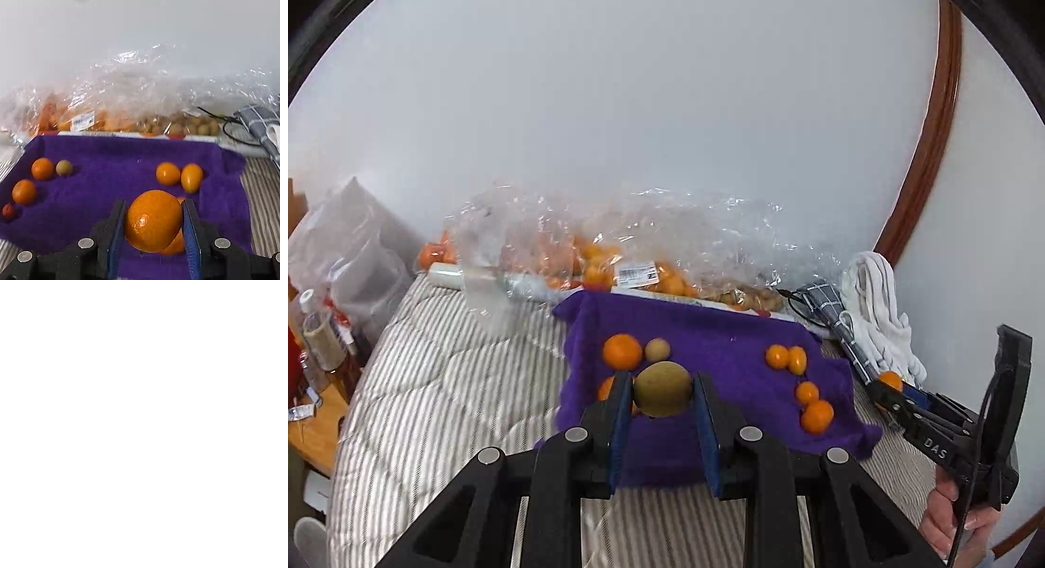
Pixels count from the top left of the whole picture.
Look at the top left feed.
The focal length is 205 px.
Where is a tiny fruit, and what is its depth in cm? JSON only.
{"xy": [8, 211], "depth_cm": 23.5}
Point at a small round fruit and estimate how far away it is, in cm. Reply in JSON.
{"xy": [64, 167], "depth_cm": 30.5}
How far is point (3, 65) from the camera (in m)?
0.430
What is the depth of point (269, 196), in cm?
26.7
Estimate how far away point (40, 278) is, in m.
0.060
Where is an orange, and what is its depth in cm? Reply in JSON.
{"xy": [152, 220], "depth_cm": 9.9}
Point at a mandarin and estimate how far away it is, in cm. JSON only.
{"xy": [42, 168], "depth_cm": 29.6}
